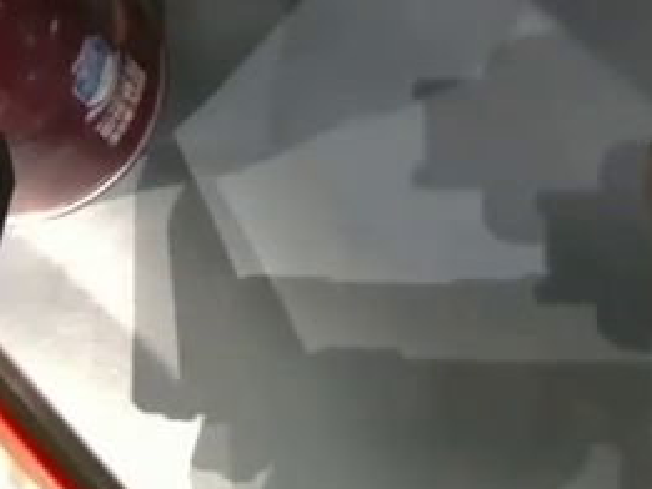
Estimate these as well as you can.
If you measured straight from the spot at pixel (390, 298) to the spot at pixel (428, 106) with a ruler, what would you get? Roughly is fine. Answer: about 5 cm
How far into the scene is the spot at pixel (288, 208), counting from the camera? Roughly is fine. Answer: about 19 cm
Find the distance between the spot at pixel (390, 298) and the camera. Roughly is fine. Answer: about 19 cm
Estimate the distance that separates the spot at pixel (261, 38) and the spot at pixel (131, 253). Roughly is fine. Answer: about 6 cm
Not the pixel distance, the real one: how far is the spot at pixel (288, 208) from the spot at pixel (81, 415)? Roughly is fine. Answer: about 7 cm
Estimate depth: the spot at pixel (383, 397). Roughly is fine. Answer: about 18 cm
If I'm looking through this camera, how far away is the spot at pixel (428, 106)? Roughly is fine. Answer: about 19 cm
